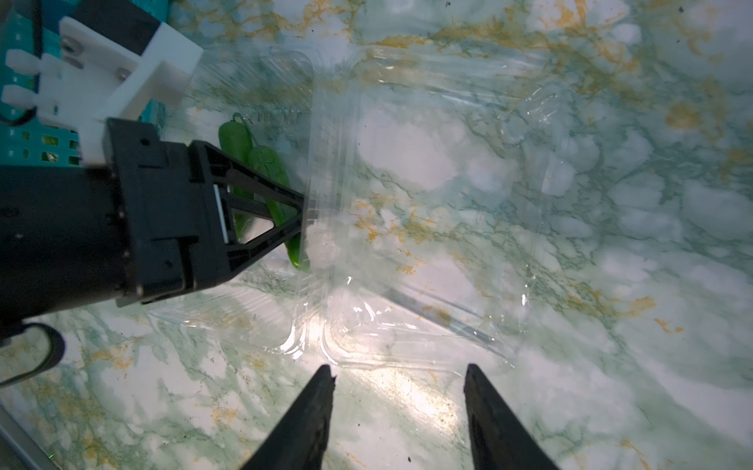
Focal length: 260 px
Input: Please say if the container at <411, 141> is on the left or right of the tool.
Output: Right
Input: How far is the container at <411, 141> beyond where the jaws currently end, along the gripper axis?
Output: Approximately 12.9cm
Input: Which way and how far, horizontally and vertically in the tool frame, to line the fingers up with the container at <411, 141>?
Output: Right by 1.4cm, up by 5.8cm
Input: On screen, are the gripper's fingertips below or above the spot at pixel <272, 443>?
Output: Above
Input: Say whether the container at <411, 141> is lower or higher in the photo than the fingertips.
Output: Higher
